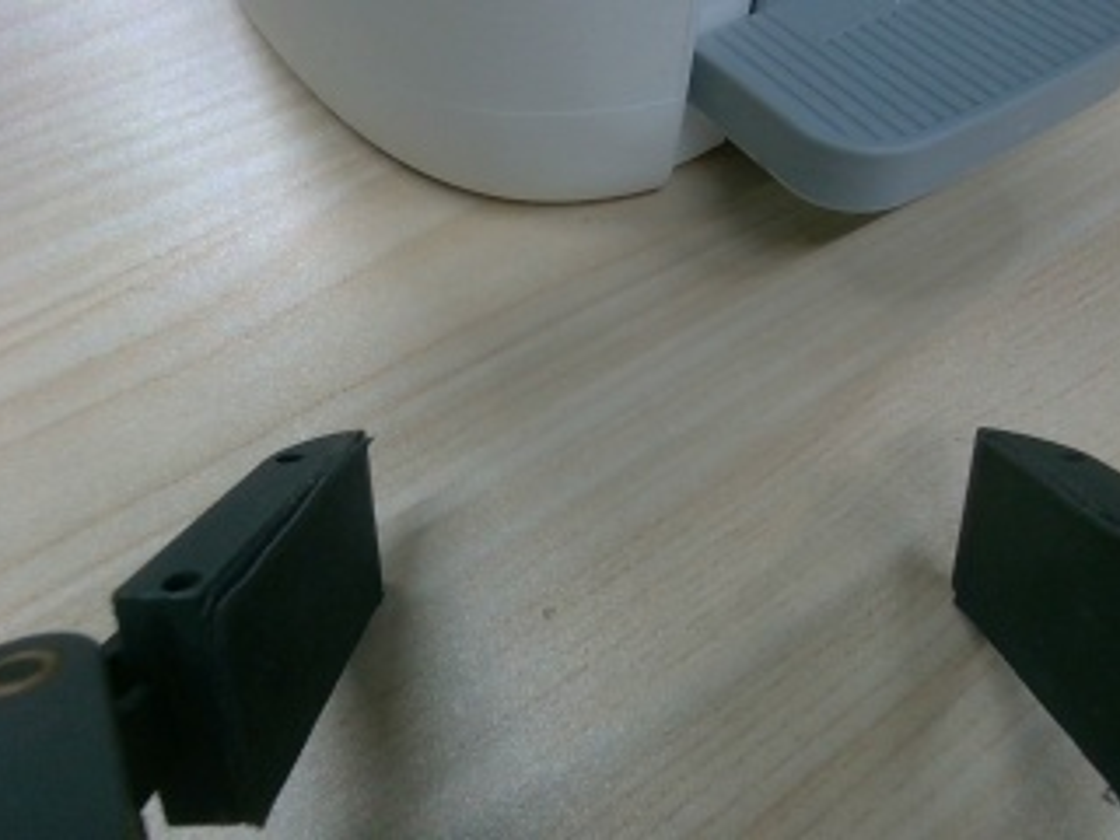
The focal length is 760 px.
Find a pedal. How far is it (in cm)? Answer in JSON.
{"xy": [918, 82], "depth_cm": 11.0}
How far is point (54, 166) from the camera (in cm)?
14.5
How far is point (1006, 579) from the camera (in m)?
0.08
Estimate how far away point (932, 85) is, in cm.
11.0
